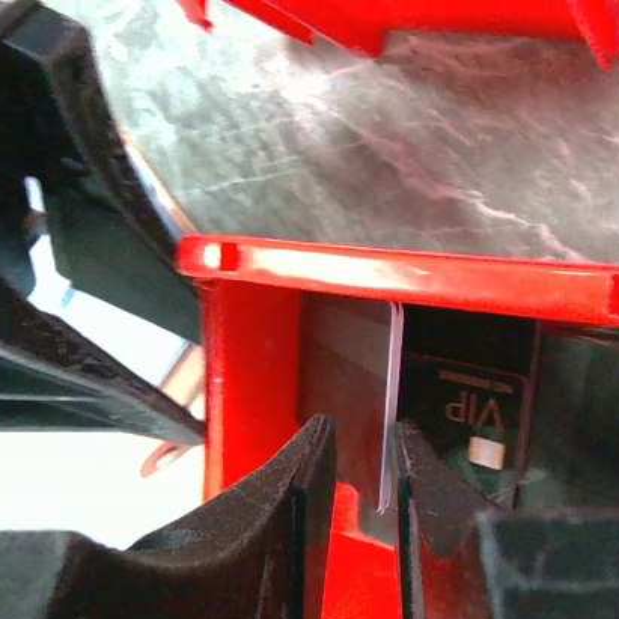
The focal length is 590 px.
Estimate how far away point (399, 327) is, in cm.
17.6
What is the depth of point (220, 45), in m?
0.229
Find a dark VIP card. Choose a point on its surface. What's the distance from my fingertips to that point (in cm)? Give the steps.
Where the fingertips would meet: at (372, 424), depth ≈ 14.9 cm
Dark VIP card: at (466, 407), depth ≈ 18.1 cm
Ahead = object depth − fingertip depth = 18.1 − 14.9 = 3.2 cm
Right of the fingertips ≈ 2.8 cm
Down from the fingertips ≈ -0.2 cm
Distance = √(ahead² + right² + down²) = √(3.2² + 2.8² + (-0.2)²) = 4.3 cm
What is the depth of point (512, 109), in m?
0.180
